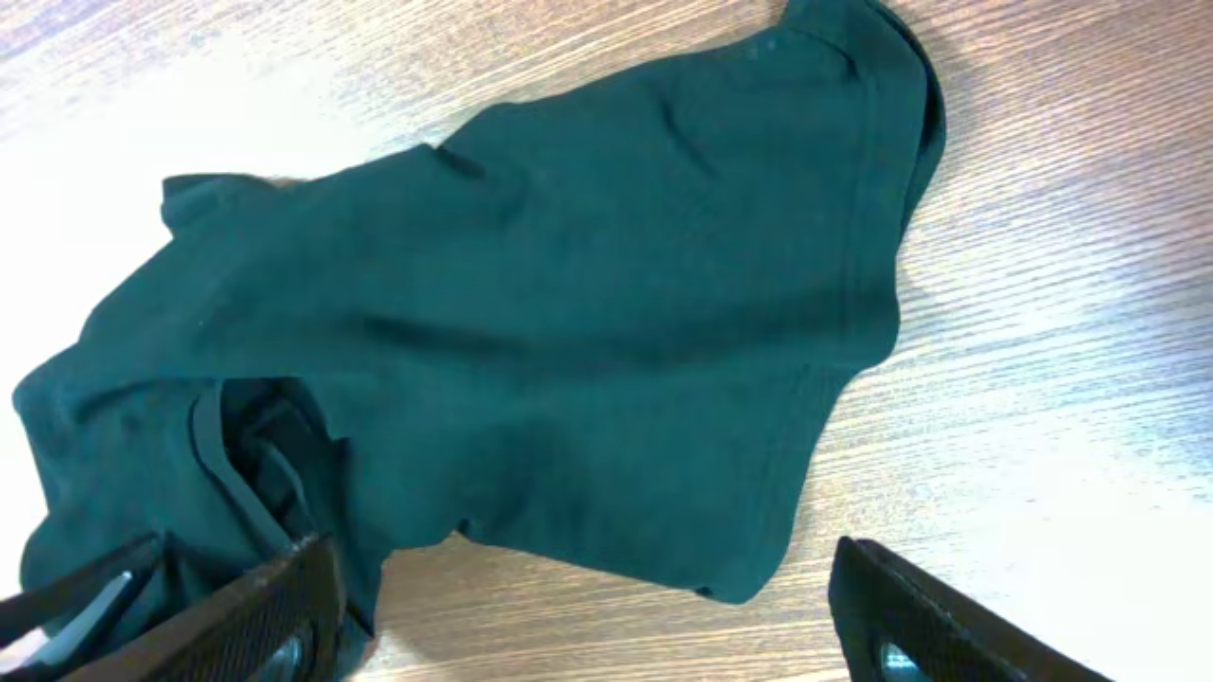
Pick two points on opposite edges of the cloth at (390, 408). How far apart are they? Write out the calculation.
True size ≈ 36.9 cm
Edges: (50, 507), (893, 264)
Size in the image = √((893 - 50)² + (507 - 264)²) = 877 px
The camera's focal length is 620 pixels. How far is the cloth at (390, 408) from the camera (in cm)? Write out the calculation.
Distance = focal length · true size / size in the image = 620 · 36.9 / 877 = 26.1 cm
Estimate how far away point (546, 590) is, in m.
0.28
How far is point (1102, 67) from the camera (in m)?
0.22
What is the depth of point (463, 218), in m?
0.25
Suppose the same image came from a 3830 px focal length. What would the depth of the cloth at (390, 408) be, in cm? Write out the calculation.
Distance = focal length · true size / size in the image = 3830 · 36.9 / 877 = 161.1 cm
